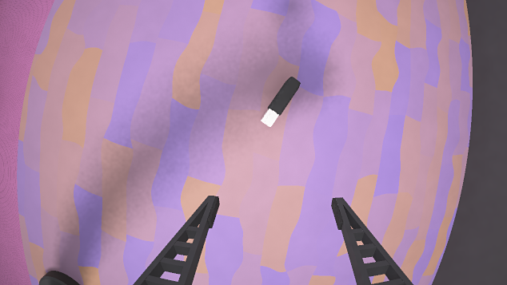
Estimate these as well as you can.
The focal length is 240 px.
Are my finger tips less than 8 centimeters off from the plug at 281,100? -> No.
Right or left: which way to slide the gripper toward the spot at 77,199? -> Left.
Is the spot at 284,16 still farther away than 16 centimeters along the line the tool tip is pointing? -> Yes.
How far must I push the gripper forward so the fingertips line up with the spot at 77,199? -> 7.7 centimeters.
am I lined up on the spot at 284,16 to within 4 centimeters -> No.
